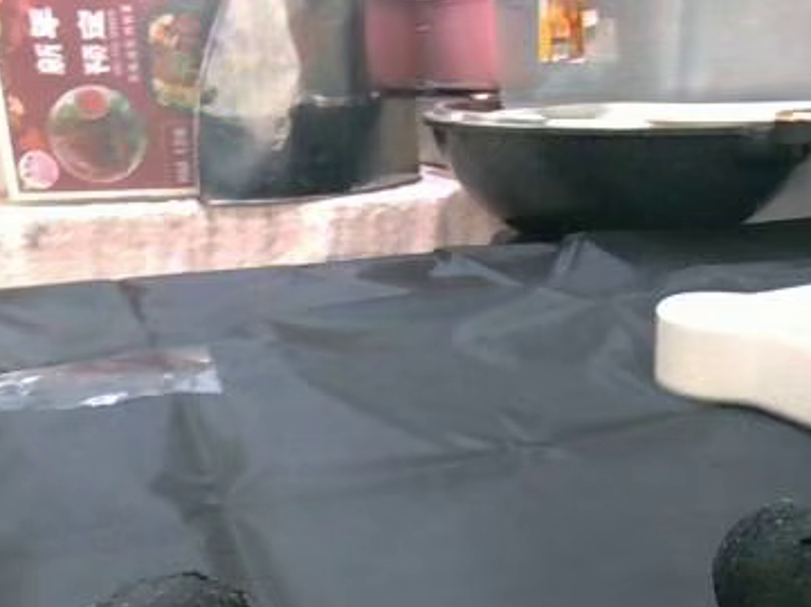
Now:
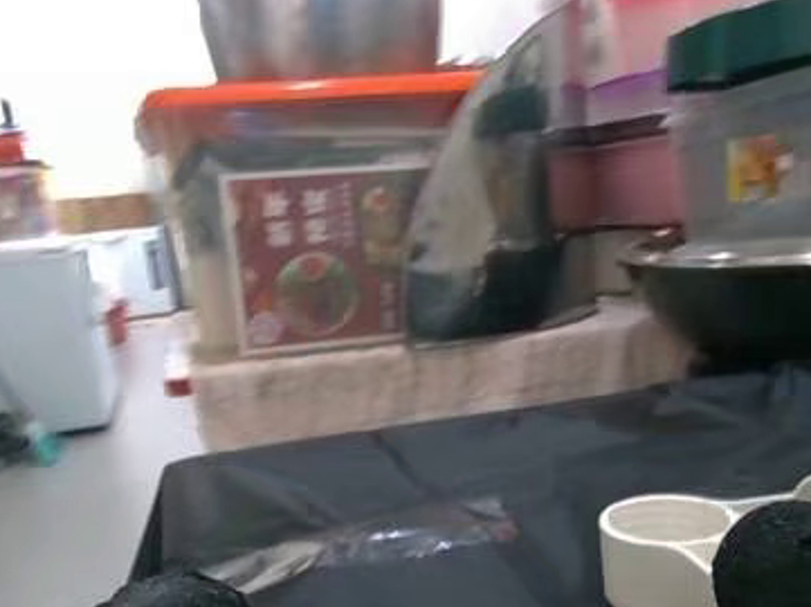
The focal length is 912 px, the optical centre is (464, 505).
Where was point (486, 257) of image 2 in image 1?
[290, 108]
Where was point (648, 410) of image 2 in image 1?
[424, 271]
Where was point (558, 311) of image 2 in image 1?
[371, 176]
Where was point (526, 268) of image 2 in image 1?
[337, 126]
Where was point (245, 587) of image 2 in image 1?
out of view
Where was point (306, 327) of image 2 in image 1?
[86, 172]
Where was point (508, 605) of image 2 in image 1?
[173, 453]
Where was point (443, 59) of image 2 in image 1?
out of view
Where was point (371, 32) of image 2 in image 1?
out of view
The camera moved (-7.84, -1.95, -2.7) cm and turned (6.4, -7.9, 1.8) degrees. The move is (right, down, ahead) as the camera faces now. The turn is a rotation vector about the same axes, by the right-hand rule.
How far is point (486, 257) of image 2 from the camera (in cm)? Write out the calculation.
In image 1: (290, 108)
Lens distortion: small
Corrected for the turn = (290, 108) rotated by (-6.4, 7.9, -1.8) degrees = (412, 233)
Parallax in x = 412 − 486 = -74 px
Pixels from centre = 412 − 464 = -52 px
Depth = (focal length × move right − pixels from centre × move ahead) / parallax = (912 × (-7.84) − (-52) × (-2.7)) / (-74) = (-7150.08 − 140.4) / (-74) = -7290.48 / (-74) = 98.5 cm
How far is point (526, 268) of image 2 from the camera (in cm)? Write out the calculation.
In image 1: (337, 126)
Lens distortion: small
Corrected for the turn = (337, 126) rotated by (-6.4, 7.9, -1.8) degrees = (456, 246)
Parallax in x = 456 − 526 = -70 px
Pixels from centre = 456 − 464 = -8 px
Depth = (focal length × move right − pixels from centre × move ahead) / parallax = (912 × (-7.84) − (-8) × (-2.7)) / (-70) = (-7150.08 − 21.6) / (-70) = -7171.68 / (-70) = 102.5 cm
